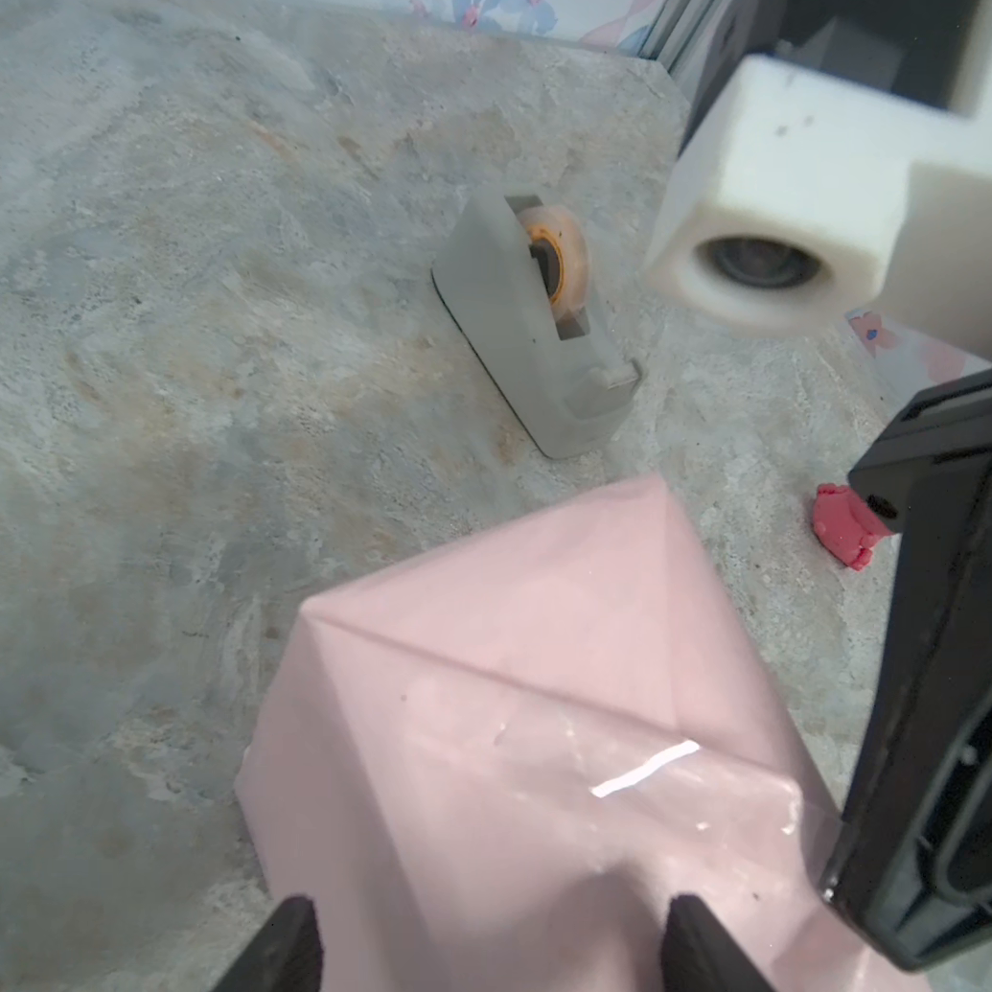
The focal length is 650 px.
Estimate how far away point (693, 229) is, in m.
0.091
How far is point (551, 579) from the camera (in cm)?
10.7
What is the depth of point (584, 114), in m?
0.470
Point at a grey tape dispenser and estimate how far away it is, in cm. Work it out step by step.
Position in the image: (528, 334)
Opposite edges: (477, 356), (589, 284)
Size in pixels = sqrt((589 - 477)^2 + (356 - 284)^2) = 133 px
Real size: about 6.1 cm
Depth = focal length * real size / size in pixels = 650 * 6.1 / 133 = 29.8 cm
